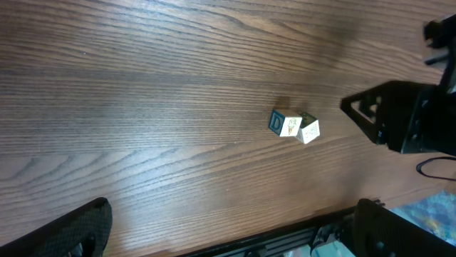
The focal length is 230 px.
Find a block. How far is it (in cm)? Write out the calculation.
Pixel: (286, 121)
Opposite edges: (271, 119), (299, 127)
Size in pixels = sqrt((299 - 271)^2 + (127 - 119)^2) = 29 px
True size: about 4.0 cm
Distance from the camera = focal length * true size / size in pixels = 230 * 4.0 / 29 = 31.7 cm
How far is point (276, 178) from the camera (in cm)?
40.0
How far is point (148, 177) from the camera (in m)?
0.291
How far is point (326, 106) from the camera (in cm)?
37.2
